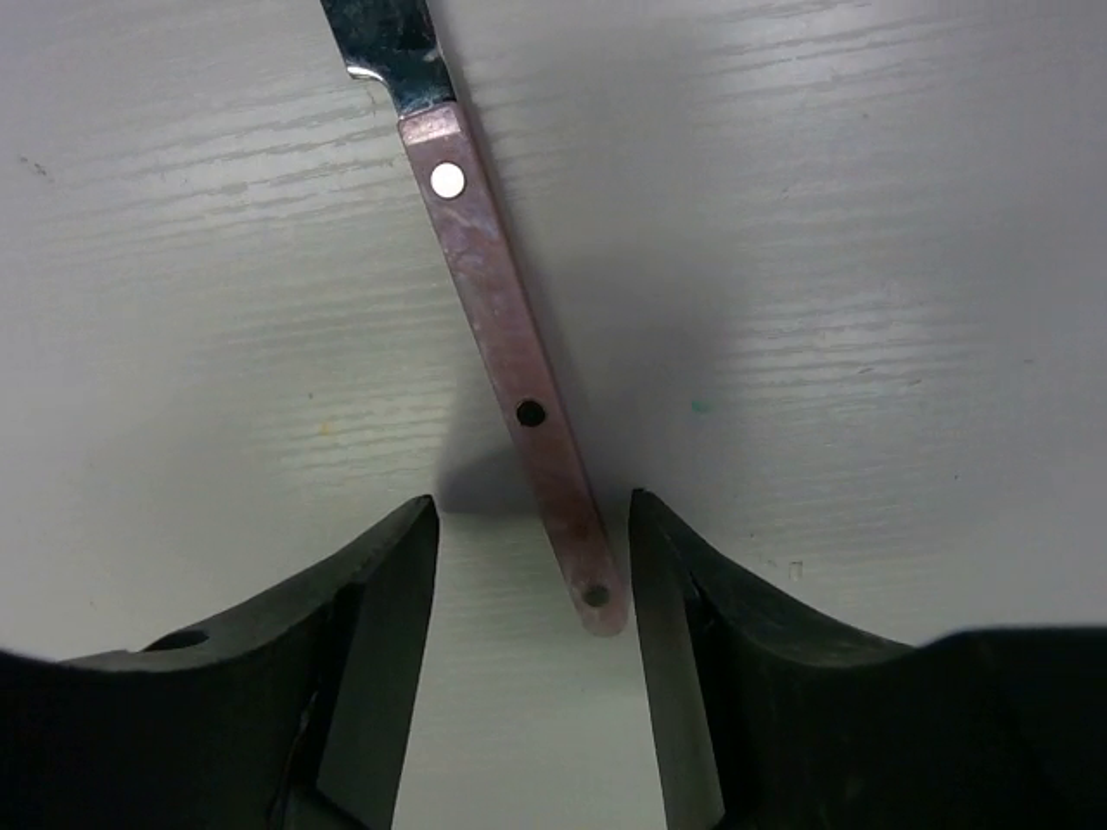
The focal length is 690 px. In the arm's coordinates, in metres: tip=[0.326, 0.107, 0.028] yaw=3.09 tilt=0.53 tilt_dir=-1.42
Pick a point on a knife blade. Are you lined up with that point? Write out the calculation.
Knife blade: pixel (386, 38)
Where the gripper would land: (533, 506)
Gap right in the picture ≈ -0.023 m
Gap up in the picture ≈ 0.091 m
Picture right, in the arm's axes = (cos(yaw), sin(yaw)) = (cos(3.09), sin(3.09)) = (-0.999, 0.052)
Picture up, in the arm's axes = (-sin(yaw), cos(yaw)) = (-0.052, -0.999)
Move = gap right × picture right + gap up × picture up = -0.023 × (-0.999, 0.052) + 0.091 × (-0.052, -0.999) = (0.018, -0.092) m
New position = tip + move = (0.326, 0.107) + (0.018, -0.092) = (0.344, 0.015) m
Distance to move = √(0.018² + (-0.092)²) = 0.094 m
Lined up (within 0.02 m)? 0.094 ≥ 0.02, so no
